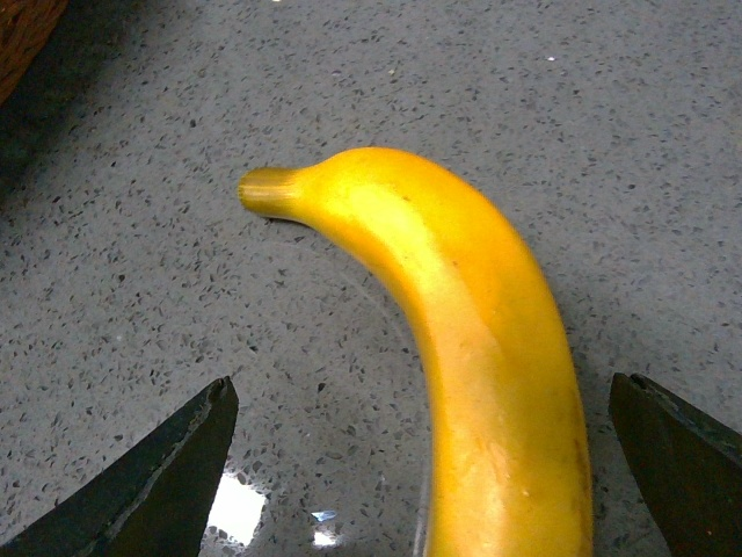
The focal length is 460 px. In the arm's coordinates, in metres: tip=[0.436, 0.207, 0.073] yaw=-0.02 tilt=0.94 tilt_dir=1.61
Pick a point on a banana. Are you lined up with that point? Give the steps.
Banana: pixel (511, 492)
Spot straight below the gripper: (406, 418)
Error right in the picture ≈ 0.022 m
Error up in the picture ≈ -0.021 m
Picture right, in the arm's axes = (cos(yaw), sin(yaw)) = (cos(-0.02), sin(-0.02)) = (1.000, -0.020)
Picture up, in the arm's axes = (-sin(yaw), cos(yaw)) = (0.020, 1.000)
Move = error right × picture right + error up × picture up = 0.022 × (1.000, -0.020) + (-0.021) × (0.020, 1.000) = (0.022, -0.021) m
New position = tip + move = (0.436, 0.207) + (0.022, -0.021) = (0.458, 0.186) m
Distance to move = √(0.022² + (-0.021)²) = 0.030 m
Lined up (within 0.02 m)? 0.030 ≥ 0.02, so no
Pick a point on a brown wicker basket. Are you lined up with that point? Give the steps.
Brown wicker basket: pixel (27, 20)
Spot straight below the gripper: (406, 418)
Error right in the picture ≈ -0.135 m
Error up in the picture ≈ 0.132 m
Picture right, in the arm's axes = (cos(yaw), sin(yaw)) = (cos(-0.02), sin(-0.02)) = (1.000, -0.020)
Picture up, in the arm's axes = (-sin(yaw), cos(yaw)) = (0.020, 1.000)
Move = error right × picture right + error up × picture up = -0.135 × (1.000, -0.020) + 0.132 × (0.020, 1.000) = (-0.132, 0.135) m
New position = tip + move = (0.436, 0.207) + (-0.132, 0.135) = (0.304, 0.342) m
Distance to move = √((-0.132)² + 0.135²) = 0.189 m
Lined up (within 0.02 m)? 0.189 ≥ 0.02, so no
